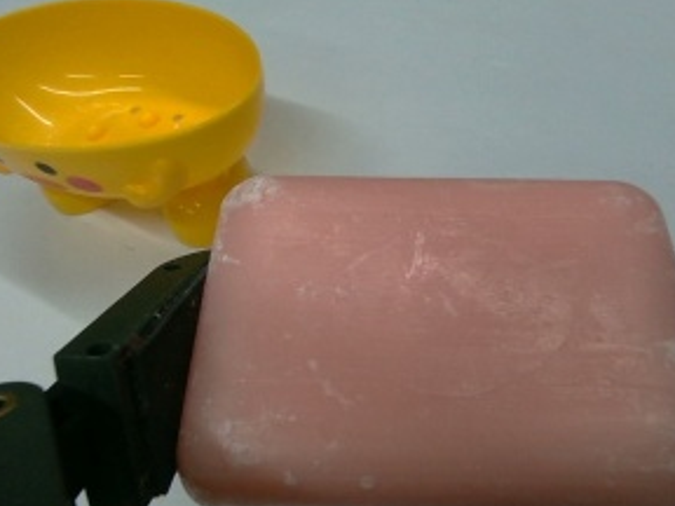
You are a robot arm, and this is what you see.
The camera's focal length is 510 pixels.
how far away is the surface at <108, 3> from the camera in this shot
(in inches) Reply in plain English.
The camera sees the surface at <108, 3> at a depth of 7.7 inches.
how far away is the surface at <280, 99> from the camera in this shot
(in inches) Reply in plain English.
The camera sees the surface at <280, 99> at a depth of 9.2 inches.
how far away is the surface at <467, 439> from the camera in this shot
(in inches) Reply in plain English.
The camera sees the surface at <467, 439> at a depth of 2.5 inches.
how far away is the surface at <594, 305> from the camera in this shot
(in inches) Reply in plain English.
The camera sees the surface at <594, 305> at a depth of 2.7 inches.
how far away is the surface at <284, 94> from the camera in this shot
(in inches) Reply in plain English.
The camera sees the surface at <284, 94> at a depth of 9.3 inches.
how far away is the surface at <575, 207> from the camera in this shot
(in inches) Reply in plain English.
The camera sees the surface at <575, 207> at a depth of 3.1 inches.
